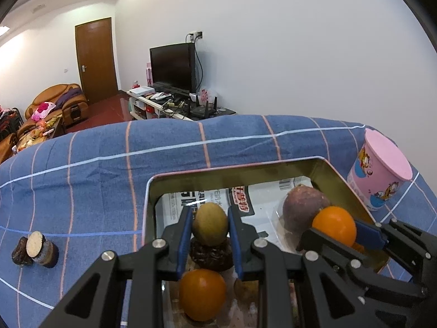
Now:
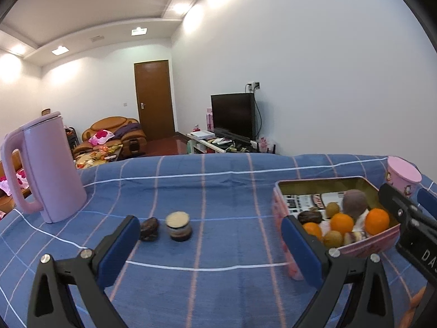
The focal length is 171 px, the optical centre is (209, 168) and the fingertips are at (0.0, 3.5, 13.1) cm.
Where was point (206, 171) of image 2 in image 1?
[73, 161]
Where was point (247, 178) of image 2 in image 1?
[121, 165]
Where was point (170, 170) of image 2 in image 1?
[42, 164]
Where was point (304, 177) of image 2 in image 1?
[214, 159]
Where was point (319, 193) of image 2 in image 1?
[243, 184]
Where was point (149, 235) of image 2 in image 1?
[23, 262]
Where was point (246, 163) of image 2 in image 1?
[121, 141]
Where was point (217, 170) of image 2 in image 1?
[84, 157]
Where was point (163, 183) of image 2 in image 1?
[37, 183]
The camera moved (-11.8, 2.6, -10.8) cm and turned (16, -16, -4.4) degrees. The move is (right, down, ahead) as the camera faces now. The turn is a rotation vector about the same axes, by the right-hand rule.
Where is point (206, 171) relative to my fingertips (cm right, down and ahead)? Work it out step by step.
Match in image 1: (73, 161)
Lens distortion: too large to triangulate
Estimated depth ≈ 31.4 cm
Right of the camera = (x − centre x) × depth / focal length = (206 − 209) × 31.4 / 171 = -0.6 cm
Down from the camera = (y − centre y) × depth / focal length = (171 − 168) × 31.4 / 171 = 0.6 cm
From the fingertips = (right, down, depth) − fingertips = (-0.6, 0.6, 31.4) − (0.0, 3.5, 13.1) = (-0.6, -2.9, 18.3) cm
Between the fingers? no
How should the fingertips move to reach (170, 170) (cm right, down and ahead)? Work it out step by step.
Match in image 1: (42, 164)
Lens distortion: too large to triangulate
Estimated depth ≈ 32.4 cm
Right of the camera = (x − centre x) × depth / focal length = (170 − 209) × 32.4 / 171 = -7.4 cm
Down from the camera = (y − centre y) × depth / focal length = (170 − 168) × 32.4 / 171 = 0.4 cm
From the fingertips = (right, down, depth) − fingertips = (-7.4, 0.4, 32.4) − (0.0, 3.5, 13.1) = (-7.4, -3.1, 19.3) cm
Between the fingers? no
